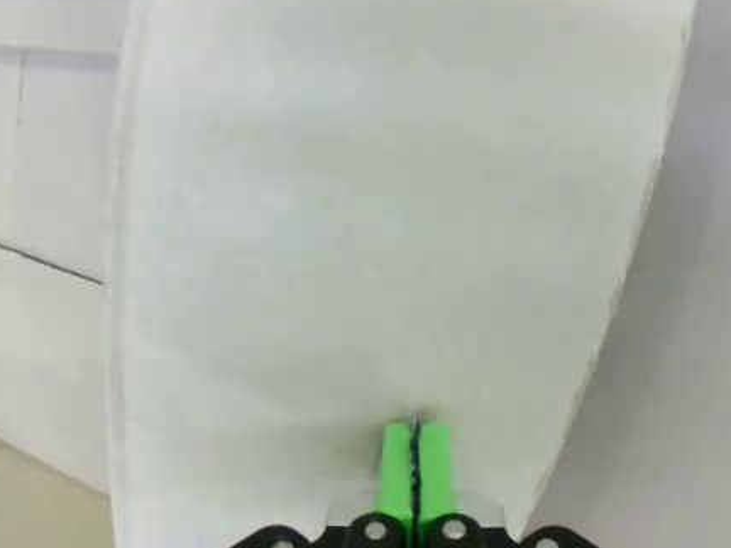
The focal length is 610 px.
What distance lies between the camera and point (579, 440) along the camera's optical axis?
222mm

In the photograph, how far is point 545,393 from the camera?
0.125m

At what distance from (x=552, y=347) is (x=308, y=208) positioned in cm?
5.8

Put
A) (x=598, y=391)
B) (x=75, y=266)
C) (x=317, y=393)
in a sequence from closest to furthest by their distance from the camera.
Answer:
(x=317, y=393), (x=598, y=391), (x=75, y=266)

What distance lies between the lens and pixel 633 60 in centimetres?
10.1

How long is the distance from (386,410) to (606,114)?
3.01 inches

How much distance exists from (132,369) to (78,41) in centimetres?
16.0

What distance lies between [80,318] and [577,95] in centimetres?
23.7

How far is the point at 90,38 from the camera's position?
0.216 metres

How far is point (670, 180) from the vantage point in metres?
0.186

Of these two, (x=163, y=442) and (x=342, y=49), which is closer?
(x=342, y=49)

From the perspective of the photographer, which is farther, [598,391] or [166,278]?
[598,391]

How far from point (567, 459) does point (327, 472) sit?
0.426 ft

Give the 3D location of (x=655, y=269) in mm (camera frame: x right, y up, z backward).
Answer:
(102, 2, -196)

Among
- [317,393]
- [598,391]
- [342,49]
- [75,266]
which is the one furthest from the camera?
[75,266]

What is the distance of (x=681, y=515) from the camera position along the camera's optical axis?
0.221m

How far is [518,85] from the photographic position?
0.345ft

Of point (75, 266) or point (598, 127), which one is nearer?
point (598, 127)

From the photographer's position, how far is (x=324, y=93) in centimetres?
10.8

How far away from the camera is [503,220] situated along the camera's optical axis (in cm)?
11.4

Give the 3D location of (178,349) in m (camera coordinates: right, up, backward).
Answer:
(-0.041, -0.016, -0.128)

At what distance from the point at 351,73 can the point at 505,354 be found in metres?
0.064

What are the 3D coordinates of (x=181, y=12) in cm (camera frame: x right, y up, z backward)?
(-3.5, 5.0, -10.5)
